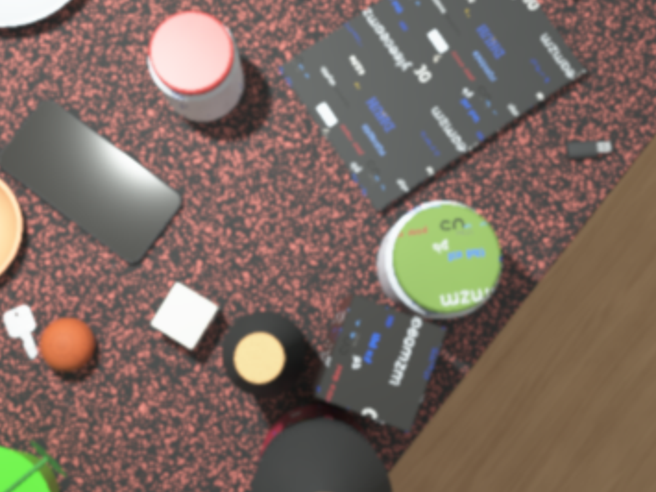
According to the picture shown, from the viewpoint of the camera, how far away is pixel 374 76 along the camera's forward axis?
2.965 feet

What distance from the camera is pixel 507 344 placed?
1564 millimetres

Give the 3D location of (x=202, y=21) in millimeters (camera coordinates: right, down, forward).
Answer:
(-96, -172, 807)

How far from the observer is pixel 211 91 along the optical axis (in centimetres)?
82.1

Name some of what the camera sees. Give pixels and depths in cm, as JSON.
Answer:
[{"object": "phone", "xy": [89, 180], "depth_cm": 89.9}, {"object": "ball", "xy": [67, 344], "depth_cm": 85.5}]

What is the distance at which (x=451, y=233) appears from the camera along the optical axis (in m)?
0.796

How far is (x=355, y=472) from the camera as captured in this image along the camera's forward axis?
0.639m

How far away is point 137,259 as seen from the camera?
0.896 metres

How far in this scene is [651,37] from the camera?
930 millimetres

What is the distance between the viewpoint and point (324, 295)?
906 mm
